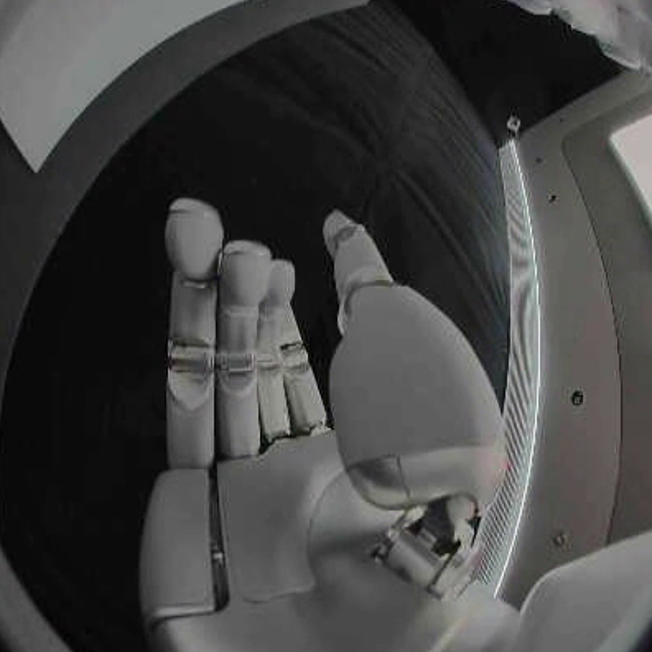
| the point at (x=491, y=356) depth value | 1.166 metres |
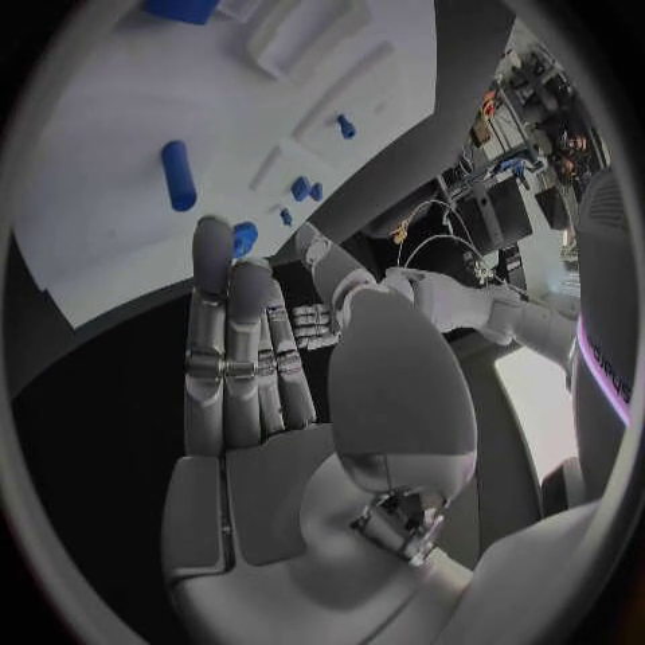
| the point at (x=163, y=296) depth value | 0.232 metres |
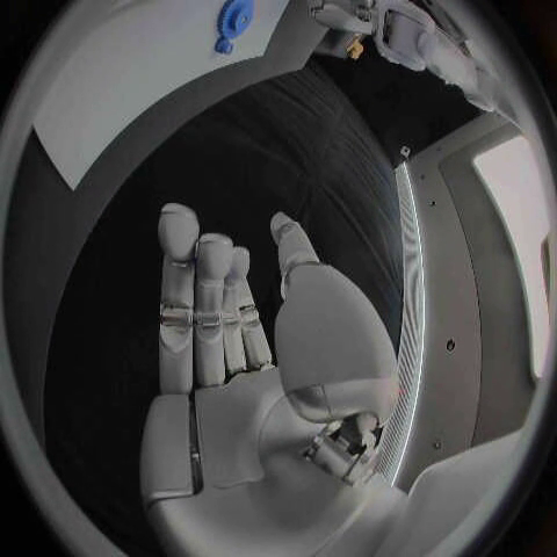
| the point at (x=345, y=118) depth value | 1.376 metres |
